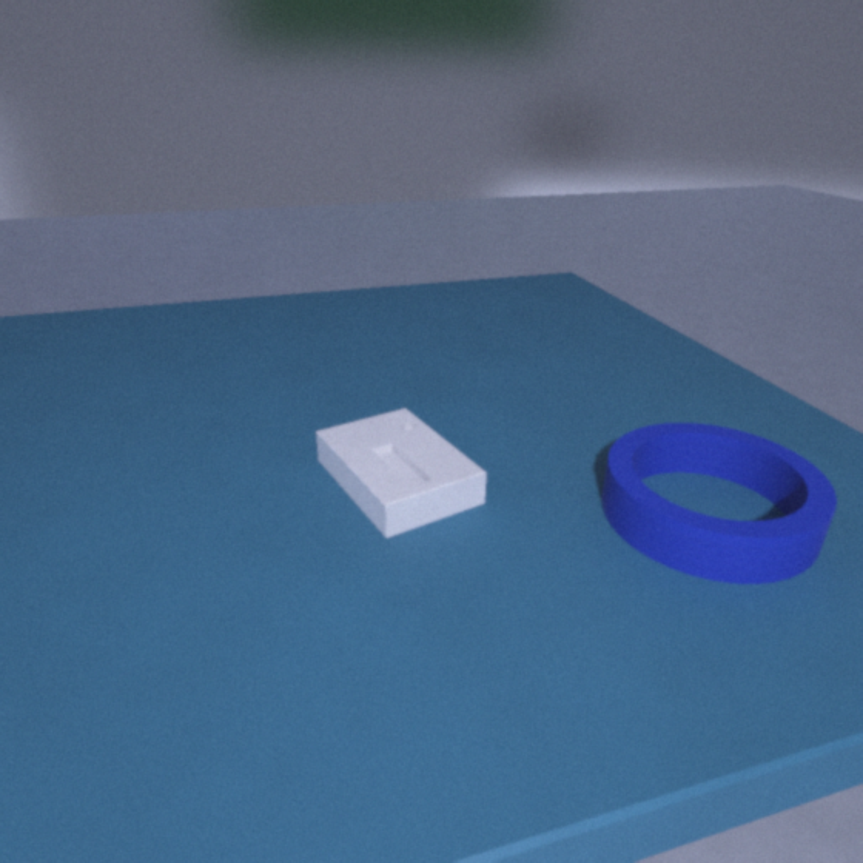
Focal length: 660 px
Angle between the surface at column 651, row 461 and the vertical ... 0 degrees
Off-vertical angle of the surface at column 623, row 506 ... 0 degrees
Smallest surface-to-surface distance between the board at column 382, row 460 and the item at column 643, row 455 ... 2.3 inches
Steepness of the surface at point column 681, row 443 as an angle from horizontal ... 90 degrees
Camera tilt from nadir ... 61 degrees
